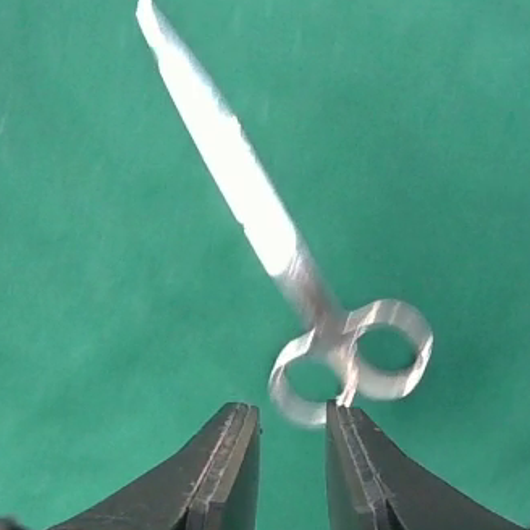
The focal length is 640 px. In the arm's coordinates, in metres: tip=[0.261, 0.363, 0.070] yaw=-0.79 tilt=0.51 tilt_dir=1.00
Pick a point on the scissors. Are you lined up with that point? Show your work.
Scissors: at (333, 327)
Spot straight below the gripper: (304, 323)
Error right in the picture: about 0.009 m
Error up in the picture: about -0.001 m
Picture right, in the arm's axes = (cos(yaw), sin(yaw)) = (cos(-0.79), sin(-0.79)) = (0.704, -0.710)
Picture up, in the arm's axes = (-sin(yaw), cos(yaw)) = (0.710, 0.704)
Move = error right * picture right + error up * picture up = 0.009 * (0.704, -0.710) + (-0.001) * (0.710, 0.704) = (0.006, -0.007) m
Goal = tip + move = (0.261, 0.363) + (0.006, -0.007) = (0.267, 0.356) m
Distance to move = sqrt(0.006^2 + (-0.007)^2) = 0.009 m
Lined up (within 0.02 m)? 0.009 < 0.02, so yes
